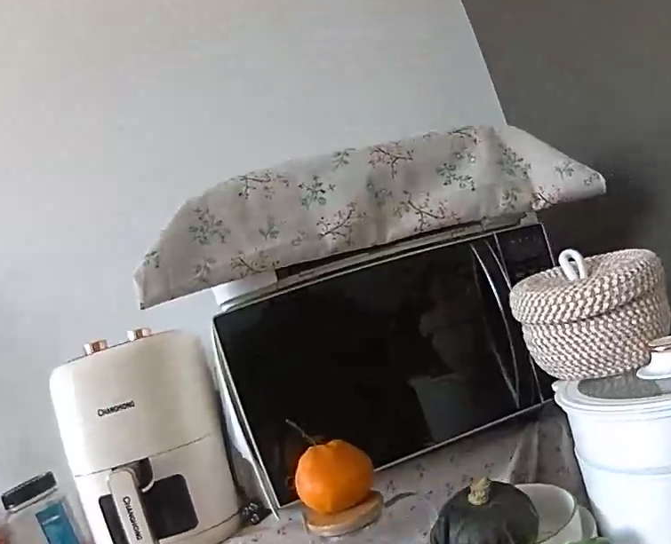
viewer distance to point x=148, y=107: 39.0 inches
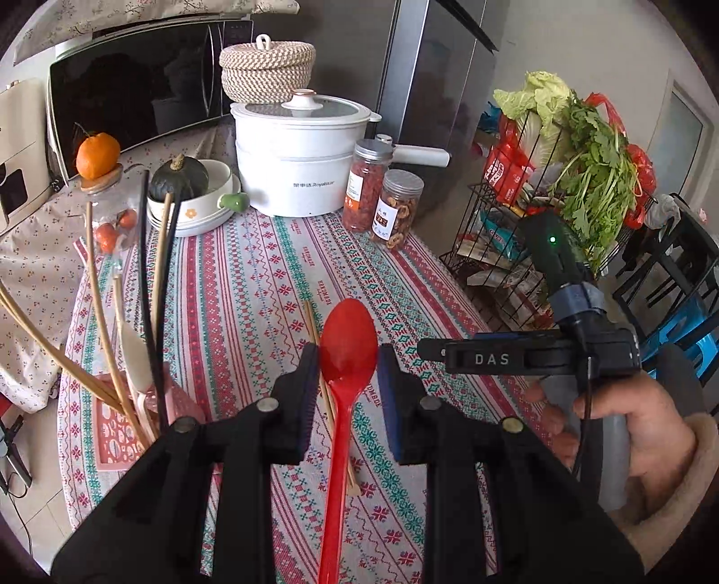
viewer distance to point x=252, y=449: 2.3 inches
